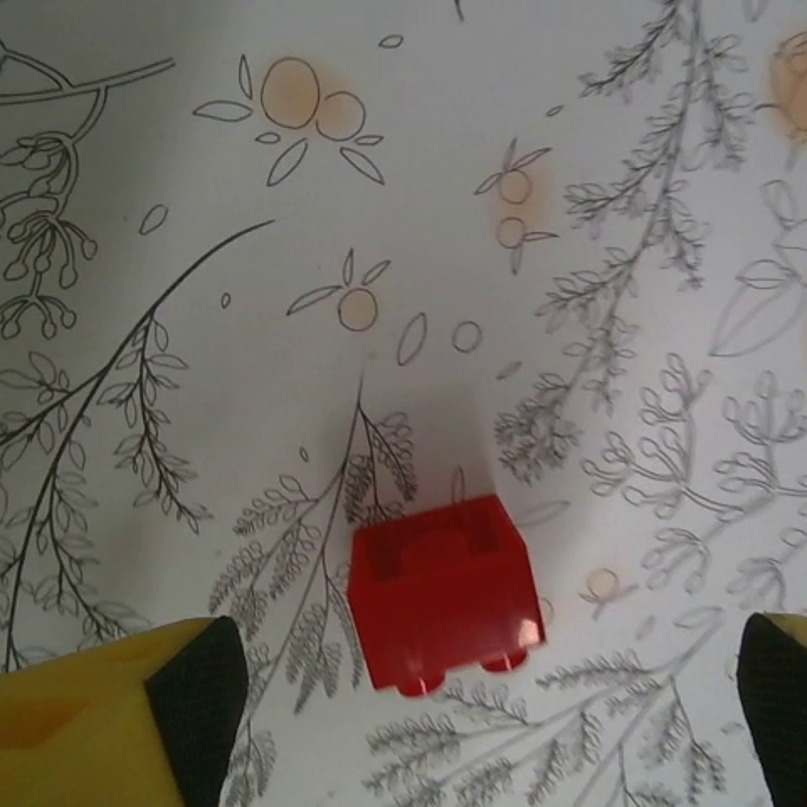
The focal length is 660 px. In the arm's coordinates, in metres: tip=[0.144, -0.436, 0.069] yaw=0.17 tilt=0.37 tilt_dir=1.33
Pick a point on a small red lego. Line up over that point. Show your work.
Small red lego: at (444, 592)
Going straight down, the gripper lands at: (473, 594)
Error right in the picture ≈ -0.005 m
Error up in the picture ≈ 0.001 m
Picture right, in the arm's axes = (cos(yaw), sin(yaw)) = (cos(0.17), sin(0.17)) = (0.986, 0.169)
Picture up, in the arm's axes = (-sin(yaw), cos(yaw)) = (-0.169, 0.986)
Move = error right × picture right + error up × picture up = -0.005 × (0.986, 0.169) + 0.001 × (-0.169, 0.986) = (-0.005, 0.000) m
New position = tip + move = (0.144, -0.436) + (-0.005, 0.000) = (0.139, -0.436) m
Length of the move = √((-0.005)² + 0.000²) = 0.005 m
Lined up before the move (within 0.02 m)? 0.005 < 0.02, so yes
